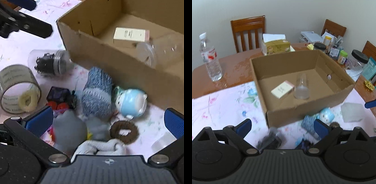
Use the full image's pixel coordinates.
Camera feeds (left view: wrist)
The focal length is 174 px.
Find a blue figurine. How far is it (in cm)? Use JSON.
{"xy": [131, 100], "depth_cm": 25.2}
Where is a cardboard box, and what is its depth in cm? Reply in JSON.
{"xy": [182, 81], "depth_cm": 19.6}
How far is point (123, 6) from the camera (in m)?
0.446
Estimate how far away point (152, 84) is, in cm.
23.8
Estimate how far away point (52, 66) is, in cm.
31.5
